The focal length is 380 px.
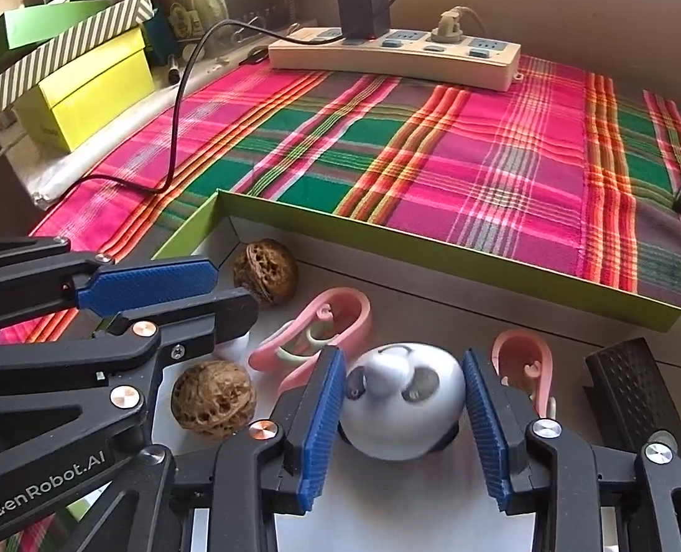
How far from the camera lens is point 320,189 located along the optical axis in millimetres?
214

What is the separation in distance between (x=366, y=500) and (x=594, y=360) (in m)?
0.089

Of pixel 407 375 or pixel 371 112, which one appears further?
pixel 371 112

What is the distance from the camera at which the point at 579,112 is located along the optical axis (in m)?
0.243

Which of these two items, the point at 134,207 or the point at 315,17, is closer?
the point at 134,207

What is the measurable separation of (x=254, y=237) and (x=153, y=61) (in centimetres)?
49.7

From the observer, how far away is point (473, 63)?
0.266 meters

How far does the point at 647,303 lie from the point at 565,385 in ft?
0.141

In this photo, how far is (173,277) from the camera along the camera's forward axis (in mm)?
139

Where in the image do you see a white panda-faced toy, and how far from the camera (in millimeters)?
(403,397), 103 millimeters

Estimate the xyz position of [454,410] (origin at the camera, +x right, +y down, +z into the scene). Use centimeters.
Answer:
(3.2, 3.9, 10.2)

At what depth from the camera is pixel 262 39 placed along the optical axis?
1.556 feet

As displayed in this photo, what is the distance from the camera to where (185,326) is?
11.1cm

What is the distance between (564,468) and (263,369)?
107mm

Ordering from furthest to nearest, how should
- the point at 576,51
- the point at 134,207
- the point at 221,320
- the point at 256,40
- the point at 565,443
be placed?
the point at 256,40, the point at 576,51, the point at 134,207, the point at 221,320, the point at 565,443

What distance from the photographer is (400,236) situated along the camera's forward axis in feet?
0.449

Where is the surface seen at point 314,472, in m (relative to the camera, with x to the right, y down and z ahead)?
(-0.007, 0.042, 0.074)

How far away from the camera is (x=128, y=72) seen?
0.369 m
